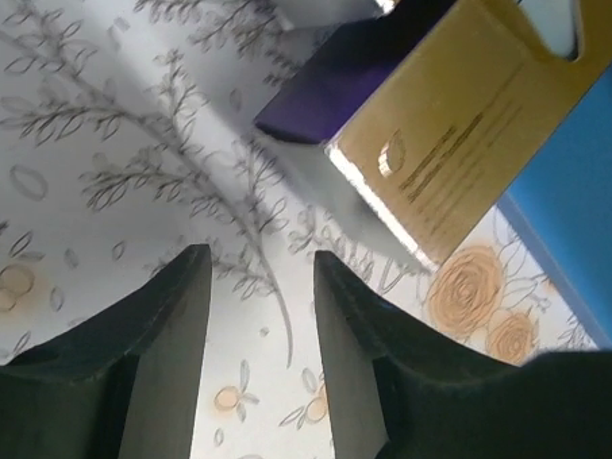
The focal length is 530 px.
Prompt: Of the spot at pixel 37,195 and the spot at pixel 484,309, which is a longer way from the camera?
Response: The spot at pixel 484,309 is the farther one.

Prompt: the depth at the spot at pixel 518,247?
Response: It's roughly 22.5 cm from the lens.

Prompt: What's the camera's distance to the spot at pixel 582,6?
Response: 13.1 cm.

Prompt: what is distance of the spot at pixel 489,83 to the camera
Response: 12.3 cm from the camera.

